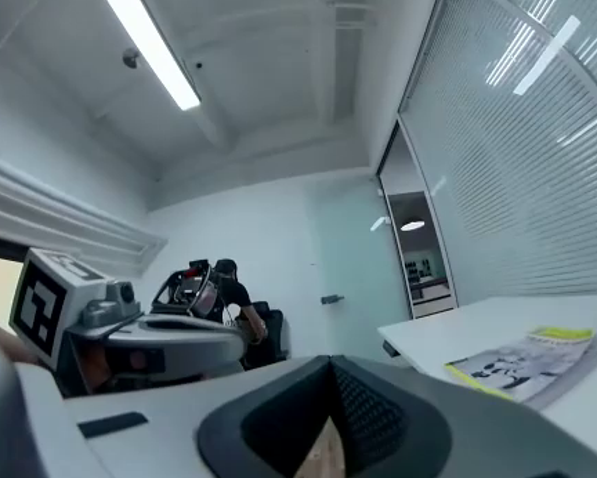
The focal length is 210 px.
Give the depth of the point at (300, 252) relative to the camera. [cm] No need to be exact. approximately 218cm
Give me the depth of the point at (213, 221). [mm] approximately 2419mm
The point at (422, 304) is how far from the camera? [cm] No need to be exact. approximately 216cm
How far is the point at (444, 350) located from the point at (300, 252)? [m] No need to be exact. approximately 1.85m
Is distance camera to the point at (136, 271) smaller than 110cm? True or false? false
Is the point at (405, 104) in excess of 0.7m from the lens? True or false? true
